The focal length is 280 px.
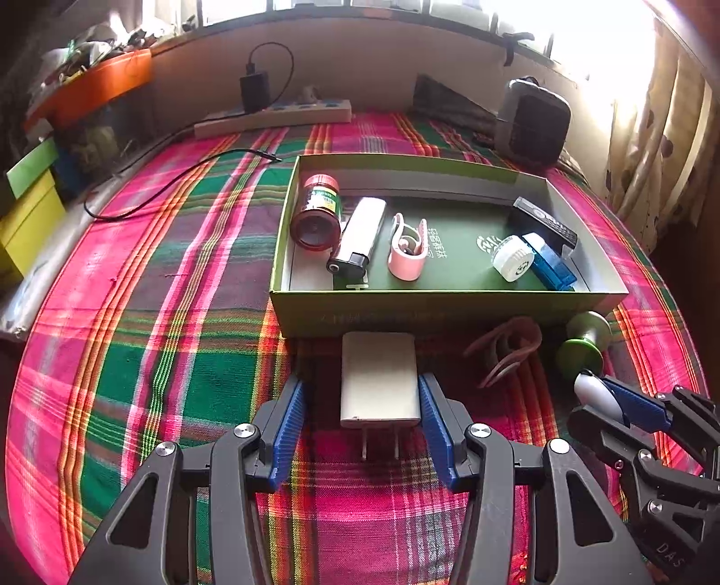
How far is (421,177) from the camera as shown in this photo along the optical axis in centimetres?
21.6

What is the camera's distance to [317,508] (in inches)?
3.65

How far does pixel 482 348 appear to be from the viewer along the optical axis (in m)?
0.132

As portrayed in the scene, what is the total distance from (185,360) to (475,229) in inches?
8.69

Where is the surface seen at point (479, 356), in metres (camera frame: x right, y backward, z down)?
(0.066, -0.140, 0.027)

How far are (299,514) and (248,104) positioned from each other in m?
0.490

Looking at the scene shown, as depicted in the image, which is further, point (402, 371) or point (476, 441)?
point (402, 371)

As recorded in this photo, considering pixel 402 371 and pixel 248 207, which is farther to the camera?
pixel 248 207

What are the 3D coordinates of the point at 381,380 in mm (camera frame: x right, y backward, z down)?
(9, -112, 31)

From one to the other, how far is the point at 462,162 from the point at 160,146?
0.480 meters

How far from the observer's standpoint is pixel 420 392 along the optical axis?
10.8 centimetres

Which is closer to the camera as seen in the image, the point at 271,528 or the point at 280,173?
the point at 271,528

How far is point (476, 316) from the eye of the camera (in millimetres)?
132

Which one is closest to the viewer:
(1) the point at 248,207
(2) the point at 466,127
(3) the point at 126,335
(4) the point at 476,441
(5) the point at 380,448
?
(4) the point at 476,441

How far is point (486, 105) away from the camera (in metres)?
0.404

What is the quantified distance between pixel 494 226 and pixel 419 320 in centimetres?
13.8

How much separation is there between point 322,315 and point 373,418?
50 millimetres

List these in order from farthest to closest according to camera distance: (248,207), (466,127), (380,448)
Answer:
(466,127), (248,207), (380,448)

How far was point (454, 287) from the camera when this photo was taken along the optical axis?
0.539ft

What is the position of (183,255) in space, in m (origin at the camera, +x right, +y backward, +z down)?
(-0.130, -0.173, -0.037)

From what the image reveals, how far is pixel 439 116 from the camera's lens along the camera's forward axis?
0.411 metres

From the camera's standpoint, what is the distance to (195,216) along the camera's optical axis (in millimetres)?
202

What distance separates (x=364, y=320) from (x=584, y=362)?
12.7cm
